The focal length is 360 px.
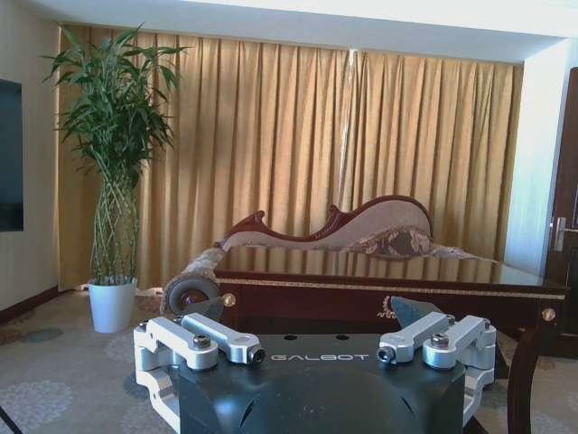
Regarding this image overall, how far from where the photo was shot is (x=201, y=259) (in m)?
2.250

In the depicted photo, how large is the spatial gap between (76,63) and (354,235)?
88.90 inches

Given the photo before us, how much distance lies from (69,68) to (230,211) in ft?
5.860

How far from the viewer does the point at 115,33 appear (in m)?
2.937

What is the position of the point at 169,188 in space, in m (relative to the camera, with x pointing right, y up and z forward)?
(-1.077, 0.297, 3.152)

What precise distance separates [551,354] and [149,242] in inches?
129.82

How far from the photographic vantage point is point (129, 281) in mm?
2591

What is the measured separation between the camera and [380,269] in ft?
4.199

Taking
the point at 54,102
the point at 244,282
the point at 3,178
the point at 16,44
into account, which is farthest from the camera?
the point at 54,102

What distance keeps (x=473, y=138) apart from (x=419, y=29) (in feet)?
4.315

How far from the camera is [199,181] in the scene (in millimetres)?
3213

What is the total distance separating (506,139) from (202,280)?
311.0 cm

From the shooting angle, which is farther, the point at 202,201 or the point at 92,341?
the point at 202,201

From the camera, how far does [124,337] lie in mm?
2407

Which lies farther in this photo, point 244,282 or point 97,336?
point 97,336

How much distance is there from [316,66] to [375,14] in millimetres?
866

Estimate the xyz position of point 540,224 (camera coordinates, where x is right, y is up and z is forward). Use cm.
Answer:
(185.7, -1.9, 262.5)

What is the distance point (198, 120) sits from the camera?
3.151 meters

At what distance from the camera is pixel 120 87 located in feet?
7.804

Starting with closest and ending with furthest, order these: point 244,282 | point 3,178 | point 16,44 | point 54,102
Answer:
point 244,282 < point 3,178 < point 16,44 < point 54,102

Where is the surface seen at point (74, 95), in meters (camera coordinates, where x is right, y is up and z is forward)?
(-1.866, 1.093, 3.041)

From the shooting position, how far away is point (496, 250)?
342.8 centimetres

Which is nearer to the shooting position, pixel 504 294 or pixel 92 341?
pixel 504 294
